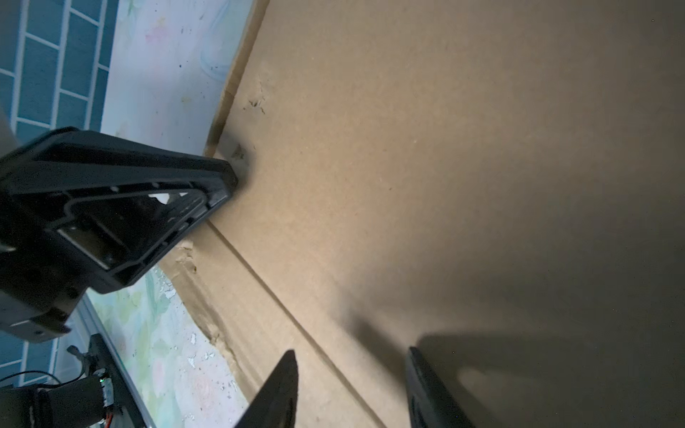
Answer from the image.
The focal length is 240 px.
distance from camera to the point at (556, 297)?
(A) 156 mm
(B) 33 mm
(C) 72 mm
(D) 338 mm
C
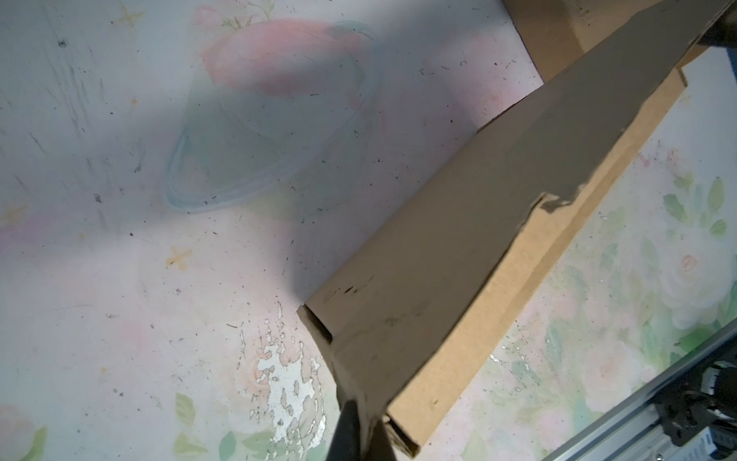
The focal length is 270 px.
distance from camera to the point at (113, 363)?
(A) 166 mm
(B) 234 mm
B
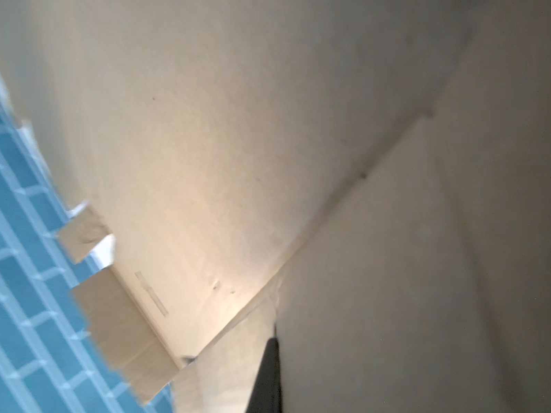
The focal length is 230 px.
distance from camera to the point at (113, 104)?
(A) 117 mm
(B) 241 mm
A
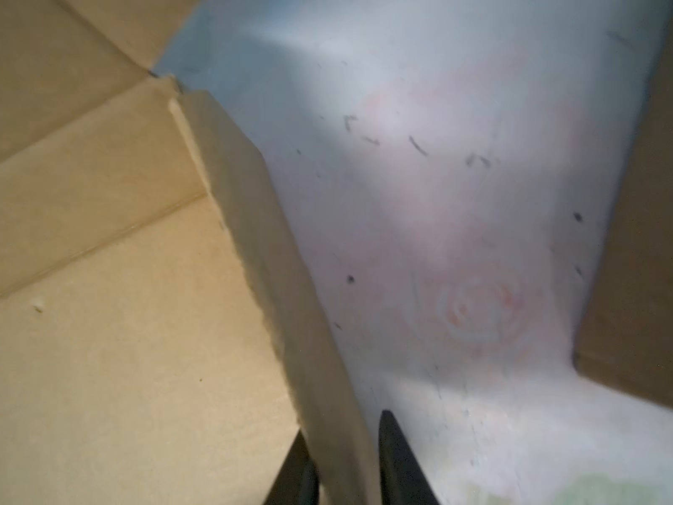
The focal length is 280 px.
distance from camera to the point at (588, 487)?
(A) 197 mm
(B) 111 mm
B
